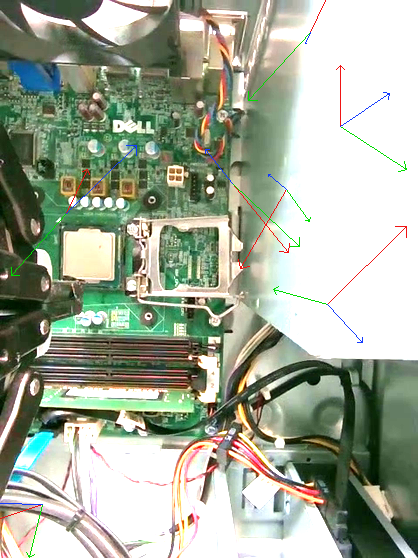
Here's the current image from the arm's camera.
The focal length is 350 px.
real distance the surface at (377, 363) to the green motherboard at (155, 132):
21.9 centimeters.
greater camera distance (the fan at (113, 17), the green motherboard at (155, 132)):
The green motherboard.
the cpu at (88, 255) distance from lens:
21.8 centimeters.
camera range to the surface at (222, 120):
22.1 centimeters.
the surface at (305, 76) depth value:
9.9 centimeters.
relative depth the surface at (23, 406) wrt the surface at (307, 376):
-14.0 centimeters.
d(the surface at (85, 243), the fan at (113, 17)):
12.0 centimeters.
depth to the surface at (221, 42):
14.6 centimeters.
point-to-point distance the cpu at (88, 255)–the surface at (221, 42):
13.8 centimeters.
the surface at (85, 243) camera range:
21.7 centimeters.
